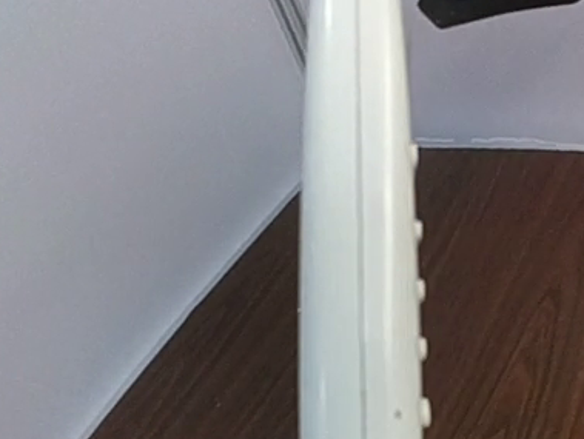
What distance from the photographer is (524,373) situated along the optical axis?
1.262 ft

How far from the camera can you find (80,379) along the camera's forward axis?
58.8 cm

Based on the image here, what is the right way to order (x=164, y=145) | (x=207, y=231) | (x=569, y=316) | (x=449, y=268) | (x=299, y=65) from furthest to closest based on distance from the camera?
(x=299, y=65) → (x=207, y=231) → (x=164, y=145) → (x=449, y=268) → (x=569, y=316)

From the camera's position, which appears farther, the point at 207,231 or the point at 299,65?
the point at 299,65

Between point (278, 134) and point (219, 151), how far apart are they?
11.9 centimetres

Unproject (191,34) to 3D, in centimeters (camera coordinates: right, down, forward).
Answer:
(-14.3, -25.7, 68.9)

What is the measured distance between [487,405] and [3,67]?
595 mm

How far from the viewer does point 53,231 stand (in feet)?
1.866

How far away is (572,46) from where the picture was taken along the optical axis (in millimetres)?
557

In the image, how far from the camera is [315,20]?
8.3 cm

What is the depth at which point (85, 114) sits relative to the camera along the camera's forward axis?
0.589m

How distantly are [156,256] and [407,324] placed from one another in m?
0.637

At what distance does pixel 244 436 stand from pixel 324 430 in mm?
444

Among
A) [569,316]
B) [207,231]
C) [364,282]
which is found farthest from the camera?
[207,231]

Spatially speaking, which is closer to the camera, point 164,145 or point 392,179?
point 392,179

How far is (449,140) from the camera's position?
0.772m

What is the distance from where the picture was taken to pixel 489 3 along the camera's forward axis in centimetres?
18.4

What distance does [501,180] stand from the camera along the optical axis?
1.990 feet

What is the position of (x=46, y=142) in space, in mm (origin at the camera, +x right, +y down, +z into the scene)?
(-286, -92, 558)

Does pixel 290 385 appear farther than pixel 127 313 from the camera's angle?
No

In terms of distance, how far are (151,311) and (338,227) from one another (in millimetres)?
637

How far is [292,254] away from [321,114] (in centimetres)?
59.6

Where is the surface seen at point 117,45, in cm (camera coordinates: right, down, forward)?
(-22.3, -22.0, 61.2)
